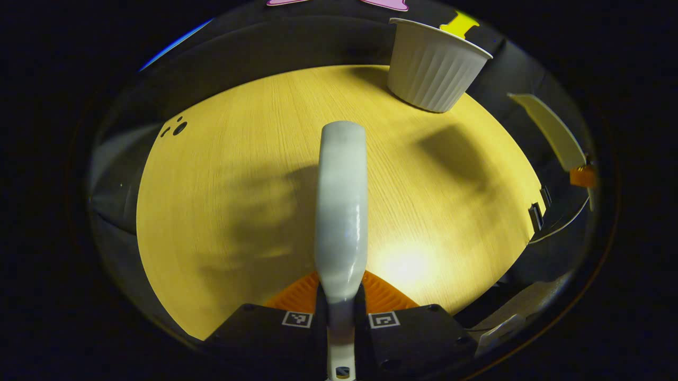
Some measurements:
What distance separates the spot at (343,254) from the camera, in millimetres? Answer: 95
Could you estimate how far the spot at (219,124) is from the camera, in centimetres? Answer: 24
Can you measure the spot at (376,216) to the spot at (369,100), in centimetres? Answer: 24
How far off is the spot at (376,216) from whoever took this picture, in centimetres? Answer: 19
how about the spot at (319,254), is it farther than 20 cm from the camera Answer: No
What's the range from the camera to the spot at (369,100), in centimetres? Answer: 26
